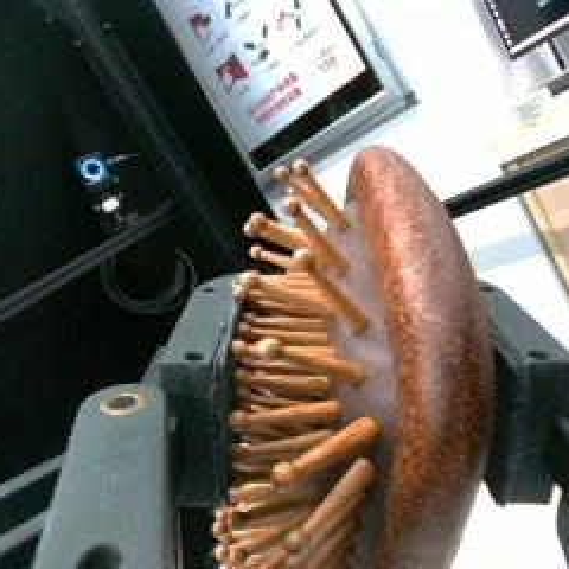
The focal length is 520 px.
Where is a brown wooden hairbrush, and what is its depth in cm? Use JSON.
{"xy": [356, 456], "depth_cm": 8.2}
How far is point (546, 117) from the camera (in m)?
1.160
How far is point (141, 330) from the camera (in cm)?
145.8
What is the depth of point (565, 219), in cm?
127.2
